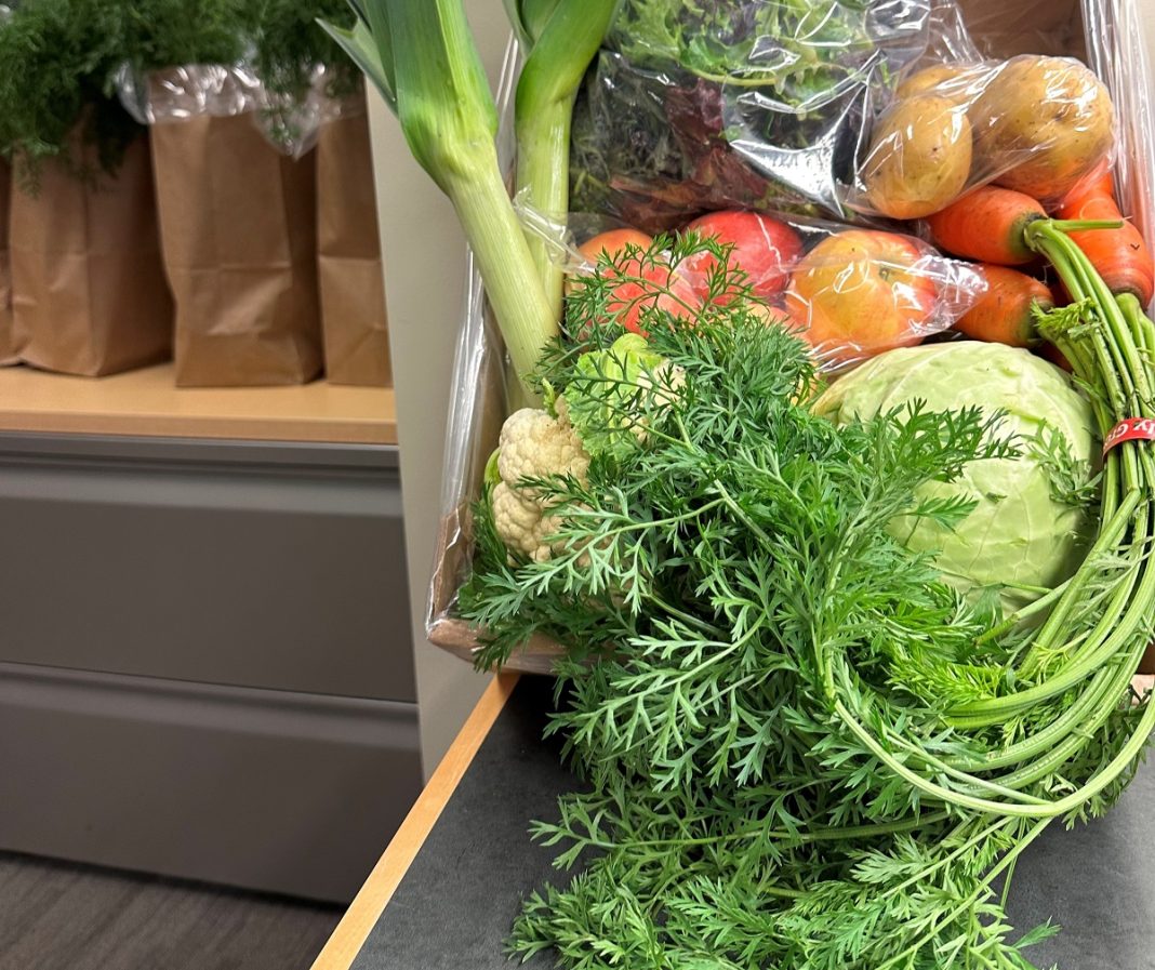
**how far the red apple @ (862, 294) from the brown potato @ (1041, 124)
In cm, please. No need to be exact.**
13 centimeters

**Distance between the point at (1097, 475) and the orange carrot @ (987, 225) please
In cm, please. No need to be exact.**
16 centimeters

**Does the gap between the lens and the orange carrot @ (987, 225) exceed 40 centimeters? (yes/no)**
yes

